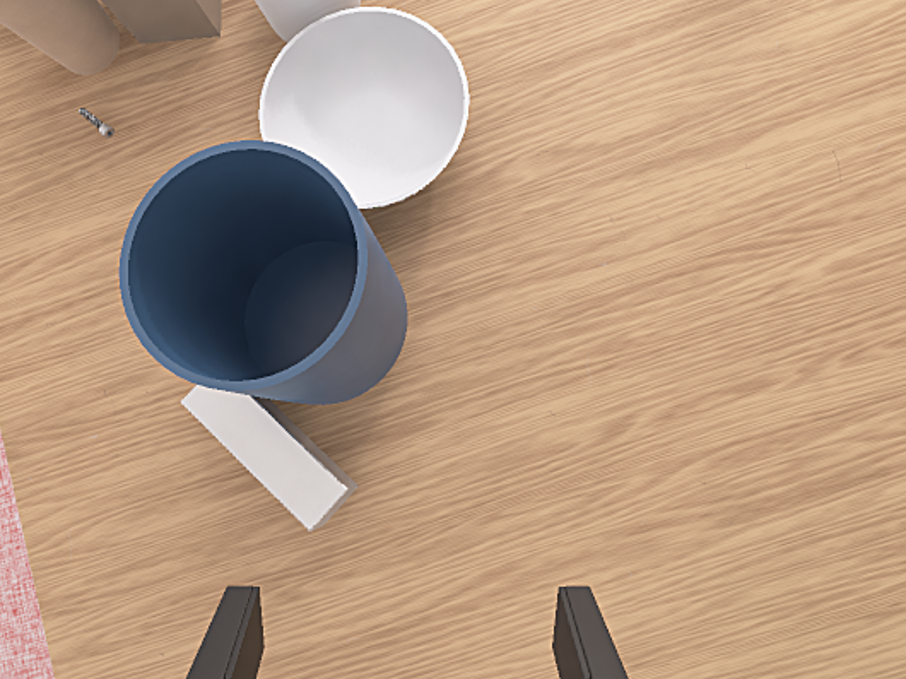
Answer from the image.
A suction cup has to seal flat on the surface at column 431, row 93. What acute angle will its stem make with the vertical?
38°
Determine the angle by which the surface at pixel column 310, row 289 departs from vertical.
90°
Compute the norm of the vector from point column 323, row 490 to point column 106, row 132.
12.4 inches
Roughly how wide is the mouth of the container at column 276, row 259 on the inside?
4.5 inches
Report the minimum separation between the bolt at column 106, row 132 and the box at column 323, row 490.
8.0 inches
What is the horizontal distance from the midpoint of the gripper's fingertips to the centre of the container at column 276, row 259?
6.4 inches
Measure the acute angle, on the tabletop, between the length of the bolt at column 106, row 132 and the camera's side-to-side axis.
39°
